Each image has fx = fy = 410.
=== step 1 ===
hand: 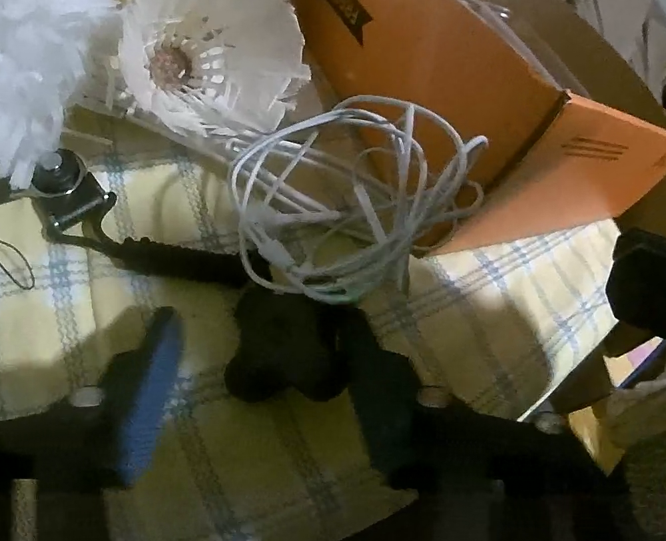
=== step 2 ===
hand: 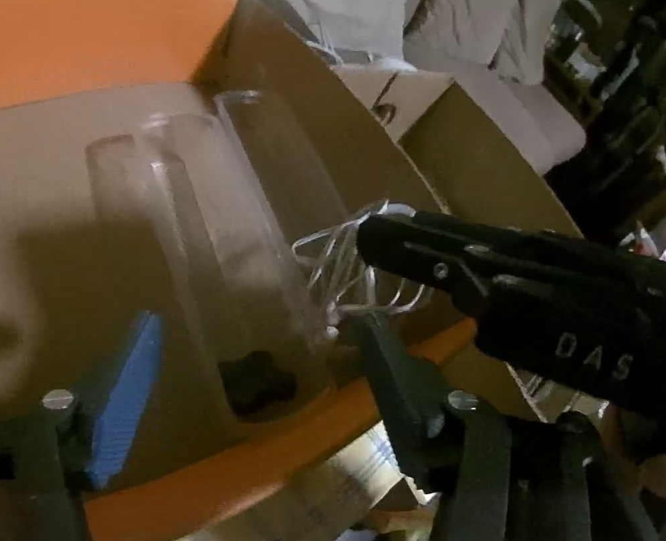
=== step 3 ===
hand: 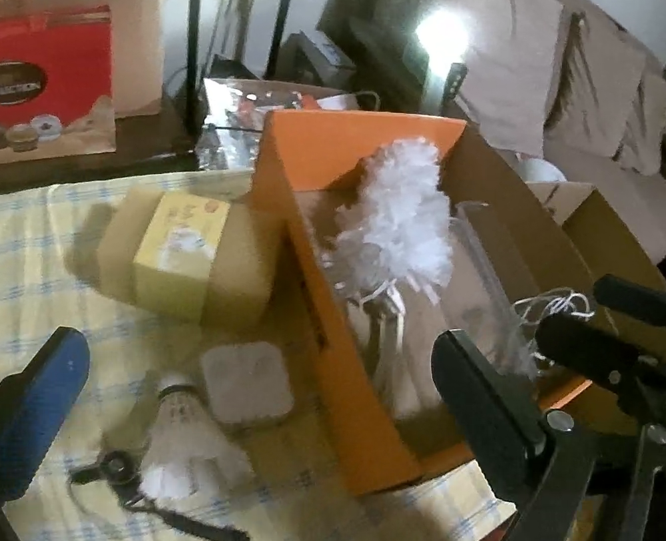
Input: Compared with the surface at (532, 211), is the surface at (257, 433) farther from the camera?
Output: No.
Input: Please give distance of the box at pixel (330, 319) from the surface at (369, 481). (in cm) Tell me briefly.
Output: It comes to 10.5 centimetres.
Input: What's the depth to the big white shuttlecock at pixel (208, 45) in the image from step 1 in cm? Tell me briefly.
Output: 14.0 centimetres, roughly.
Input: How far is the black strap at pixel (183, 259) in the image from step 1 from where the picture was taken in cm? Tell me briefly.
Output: 12.8 centimetres.
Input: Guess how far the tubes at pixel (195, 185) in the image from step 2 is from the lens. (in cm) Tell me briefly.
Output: Roughly 26.5 centimetres from the viewpoint.
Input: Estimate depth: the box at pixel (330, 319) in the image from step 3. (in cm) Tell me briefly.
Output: It's about 24.2 centimetres away.
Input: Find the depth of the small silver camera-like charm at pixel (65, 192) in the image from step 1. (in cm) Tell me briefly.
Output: Roughly 12.2 centimetres.
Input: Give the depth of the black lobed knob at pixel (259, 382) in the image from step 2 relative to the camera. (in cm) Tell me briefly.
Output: About 19.6 centimetres.
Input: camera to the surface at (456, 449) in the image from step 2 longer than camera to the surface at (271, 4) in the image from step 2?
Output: No.
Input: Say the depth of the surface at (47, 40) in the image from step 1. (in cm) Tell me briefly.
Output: Estimated at 9.6 centimetres.
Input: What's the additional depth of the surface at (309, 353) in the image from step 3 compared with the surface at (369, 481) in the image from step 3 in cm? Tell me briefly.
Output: Estimated 6.7 centimetres.
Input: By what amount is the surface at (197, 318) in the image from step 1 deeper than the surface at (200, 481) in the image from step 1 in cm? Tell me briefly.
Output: Close to 2.4 centimetres.
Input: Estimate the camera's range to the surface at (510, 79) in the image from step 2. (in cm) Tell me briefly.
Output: About 149.9 centimetres from the camera.
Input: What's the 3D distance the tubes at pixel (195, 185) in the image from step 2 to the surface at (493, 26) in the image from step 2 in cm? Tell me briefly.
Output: I get 146.5 centimetres.
